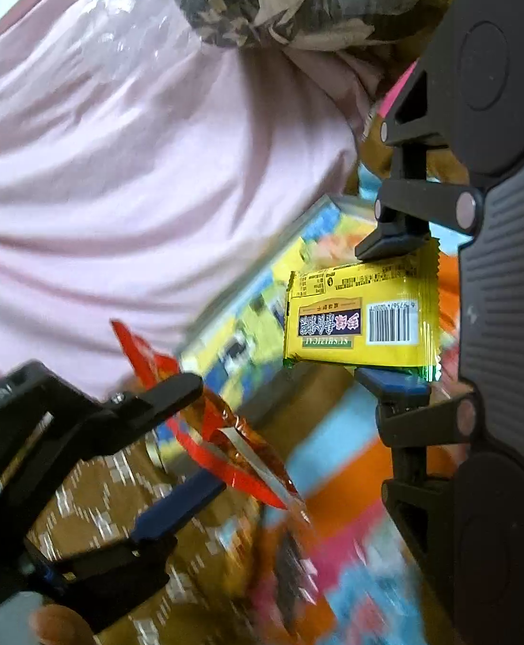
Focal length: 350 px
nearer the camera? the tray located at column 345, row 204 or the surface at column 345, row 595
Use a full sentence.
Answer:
Of the surface at column 345, row 595 and the tray located at column 345, row 204, the one nearer the lens is the surface at column 345, row 595.
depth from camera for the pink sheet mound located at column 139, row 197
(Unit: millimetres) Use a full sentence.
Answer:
The picture puts the pink sheet mound located at column 139, row 197 at a depth of 516 mm.
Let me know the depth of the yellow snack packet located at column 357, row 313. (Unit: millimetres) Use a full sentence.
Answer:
In camera coordinates, the yellow snack packet located at column 357, row 313 has a depth of 135 mm.
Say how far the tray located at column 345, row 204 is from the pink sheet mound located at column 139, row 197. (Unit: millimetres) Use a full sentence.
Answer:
As the crow flies, the tray located at column 345, row 204 to the pink sheet mound located at column 139, row 197 is 321 mm.
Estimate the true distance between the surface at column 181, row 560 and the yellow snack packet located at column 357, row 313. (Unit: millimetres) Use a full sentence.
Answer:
Between the surface at column 181, row 560 and the yellow snack packet located at column 357, row 313, the distance is 278 mm.
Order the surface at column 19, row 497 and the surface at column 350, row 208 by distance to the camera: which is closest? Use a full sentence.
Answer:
Of the surface at column 19, row 497 and the surface at column 350, row 208, the lower depth value goes to the surface at column 19, row 497.
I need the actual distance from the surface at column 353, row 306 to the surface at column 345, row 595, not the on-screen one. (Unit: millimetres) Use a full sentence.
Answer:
The real-world distance between the surface at column 353, row 306 and the surface at column 345, row 595 is approximately 195 mm.
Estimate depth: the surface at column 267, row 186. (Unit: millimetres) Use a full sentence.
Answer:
From the lens, the surface at column 267, row 186 is about 515 mm away.
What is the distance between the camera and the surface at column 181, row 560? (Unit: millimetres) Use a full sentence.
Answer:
From the lens, the surface at column 181, row 560 is about 262 mm away.
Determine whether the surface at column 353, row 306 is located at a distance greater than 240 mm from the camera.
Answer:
no
